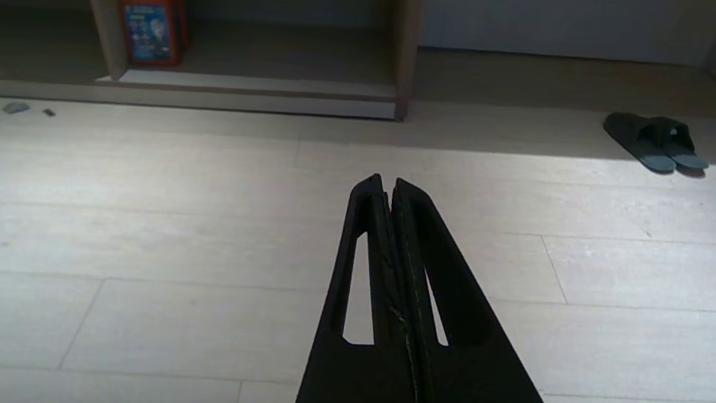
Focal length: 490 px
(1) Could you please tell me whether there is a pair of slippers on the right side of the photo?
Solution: Yes, there is a pair of slippers on the right side.
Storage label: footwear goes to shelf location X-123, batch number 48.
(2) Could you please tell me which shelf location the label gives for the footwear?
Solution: The label gives shelf location X-123 for the footwear.
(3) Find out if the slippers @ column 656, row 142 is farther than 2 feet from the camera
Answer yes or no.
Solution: Yes
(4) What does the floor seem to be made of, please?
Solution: The floor seems to be made of wood or wood-look planks.
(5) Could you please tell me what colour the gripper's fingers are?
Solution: Black
